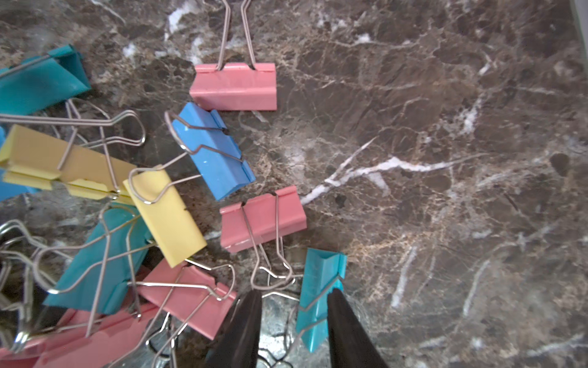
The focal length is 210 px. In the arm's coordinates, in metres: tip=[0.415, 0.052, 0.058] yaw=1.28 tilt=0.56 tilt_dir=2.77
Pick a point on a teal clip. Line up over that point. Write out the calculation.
Teal clip: pixel (319, 296)
Going straight down, the gripper lands at: (289, 270)
Error right in the image ≈ 0.017 m
Error up in the image ≈ -0.008 m
Image right, in the arm's axes = (cos(yaw), sin(yaw)) = (cos(1.28), sin(1.28)) = (0.287, 0.958)
Image up, in the arm's axes = (-sin(yaw), cos(yaw)) = (-0.958, 0.287)
Move = error right × image right + error up × image up = 0.017 × (0.287, 0.958) + (-0.008) × (-0.958, 0.287) = (0.013, 0.014) m
Target = tip + move = (0.415, 0.052) + (0.013, 0.014) = (0.428, 0.066) m
Distance to move = √(0.013² + 0.014²) = 0.019 m
Lined up already (within 0.02 m)? 0.019 < 0.02, so yes
